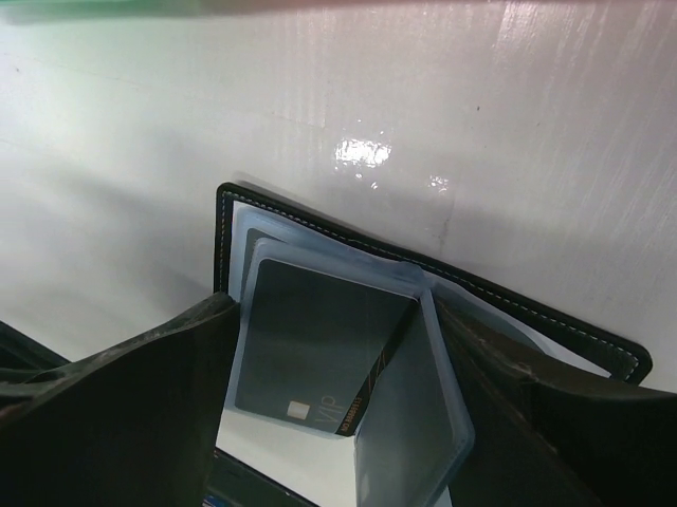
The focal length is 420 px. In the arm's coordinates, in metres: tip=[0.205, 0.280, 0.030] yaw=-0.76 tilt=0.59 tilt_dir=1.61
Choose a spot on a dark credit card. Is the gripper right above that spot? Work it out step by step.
Dark credit card: pixel (312, 354)
Going straight down, the gripper lands at: (328, 302)
Error right in the image ≈ -0.005 m
Error up in the image ≈ -0.021 m
Image right, in the arm's axes = (cos(yaw), sin(yaw)) = (cos(-0.76), sin(-0.76)) = (0.725, -0.689)
Image up, in the arm's axes = (-sin(yaw), cos(yaw)) = (0.689, 0.725)
Move = error right · image right + error up · image up = -0.005 · (0.725, -0.689) + (-0.021) · (0.689, 0.725) = (-0.018, -0.012) m
New position = tip + move = (0.205, 0.280) + (-0.018, -0.012) = (0.187, 0.268) m
Length of the move = √((-0.018)² + (-0.012)²) = 0.022 m
Lined up (within 0.02 m)? 0.022 ≥ 0.02, so no
